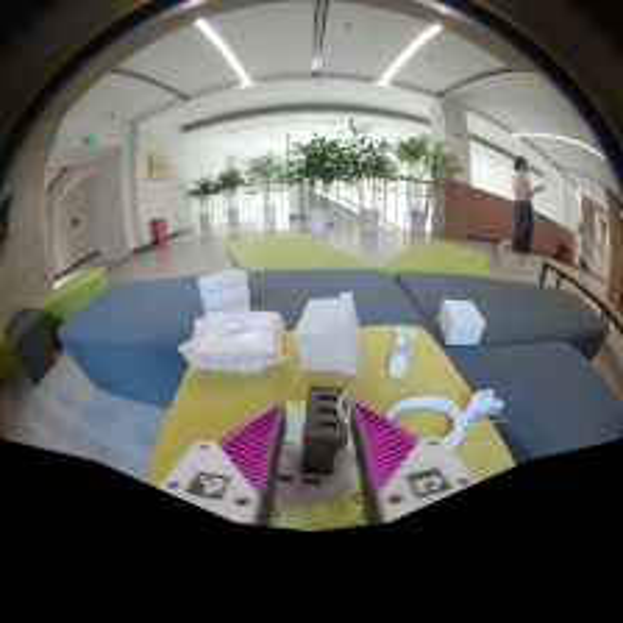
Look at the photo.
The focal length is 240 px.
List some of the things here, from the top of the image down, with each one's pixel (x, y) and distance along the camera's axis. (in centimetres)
green potted plant: [413, 151]; 326.6 cm
green potted plant: [368, 162]; 336.3 cm
green potted plant: [440, 162]; 333.0 cm
green potted plant: [315, 165]; 331.7 cm
green potted plant: [265, 171]; 520.0 cm
green potted plant: [229, 182]; 514.5 cm
green potted plant: [204, 187]; 510.7 cm
red fire extinguisher box: [157, 226]; 404.2 cm
green ottoman: [432, 254]; 114.5 cm
green ottoman: [265, 254]; 113.3 cm
white box: [460, 321]; 42.3 cm
white box: [326, 332]; 29.6 cm
white tube: [404, 340]; 35.4 cm
white tissue pack: [221, 340]; 33.3 cm
white charging cable: [485, 401]; 22.8 cm

